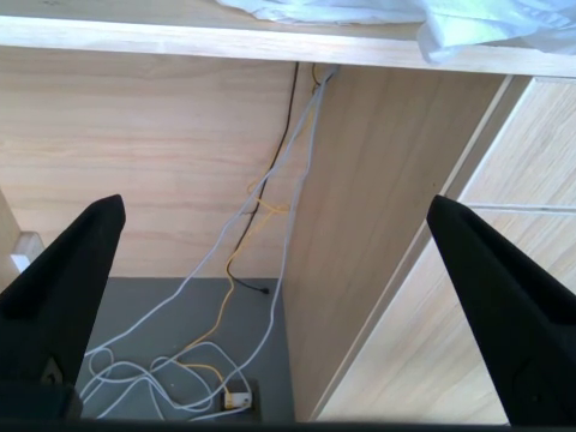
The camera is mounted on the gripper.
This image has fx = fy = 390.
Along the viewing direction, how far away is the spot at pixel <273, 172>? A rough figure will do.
94 cm or so.
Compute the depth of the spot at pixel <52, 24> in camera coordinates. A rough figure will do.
It's about 23 cm away.
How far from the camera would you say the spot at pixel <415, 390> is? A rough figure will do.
Close to 73 cm.
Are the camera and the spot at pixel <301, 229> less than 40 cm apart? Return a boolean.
False
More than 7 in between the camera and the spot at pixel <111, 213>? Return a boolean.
False
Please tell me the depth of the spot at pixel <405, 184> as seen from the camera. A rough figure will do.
48 cm or so.
